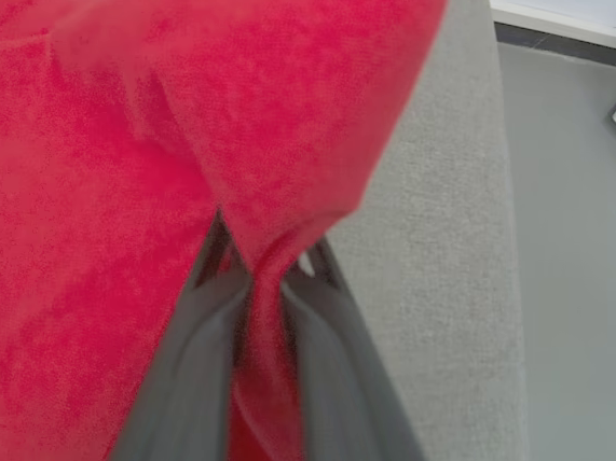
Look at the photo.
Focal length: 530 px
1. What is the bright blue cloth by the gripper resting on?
The cloth is red, not blue, and it rests on a grey surface.
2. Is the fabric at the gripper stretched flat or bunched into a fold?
It is bunched into a narrow, pinched fold.
3. Give me the range from the camera to the spot at pixel 573,281. Roughly is fine.
0.79 meters
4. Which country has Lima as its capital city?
Lima is the capital city of Peru.
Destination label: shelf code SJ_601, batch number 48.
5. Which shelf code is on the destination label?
The shelf code is SJ_601.
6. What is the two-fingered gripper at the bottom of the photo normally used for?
It is normally used for grasping and holding objects.
7. Depth to the spot at pixel 567,292, please. Roughly is fine.
0.77 meters
